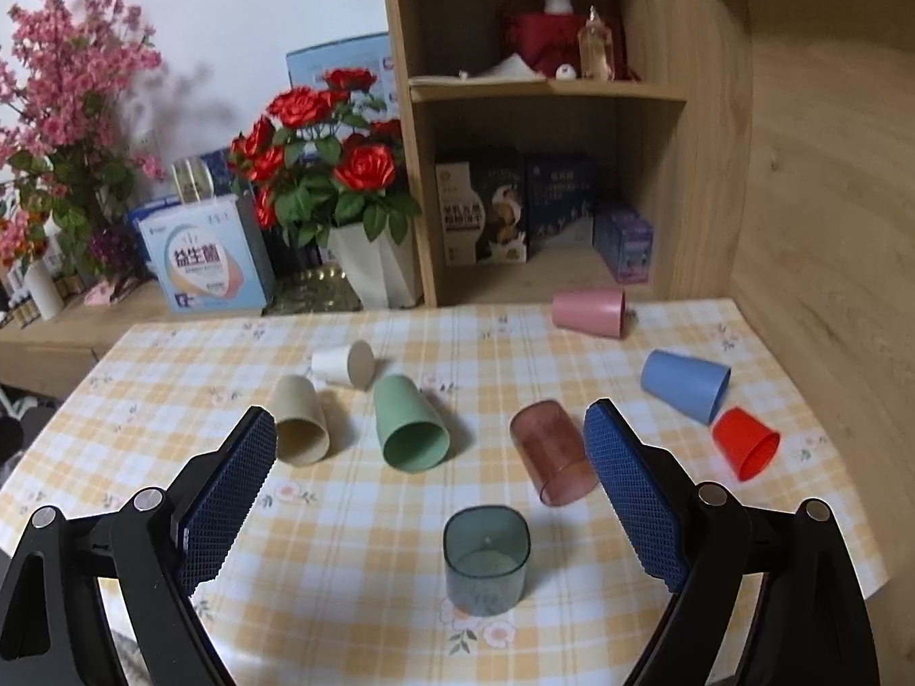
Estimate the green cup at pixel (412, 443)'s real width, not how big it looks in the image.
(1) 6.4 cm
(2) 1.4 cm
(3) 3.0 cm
1
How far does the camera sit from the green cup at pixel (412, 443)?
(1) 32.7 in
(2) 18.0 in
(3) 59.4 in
2
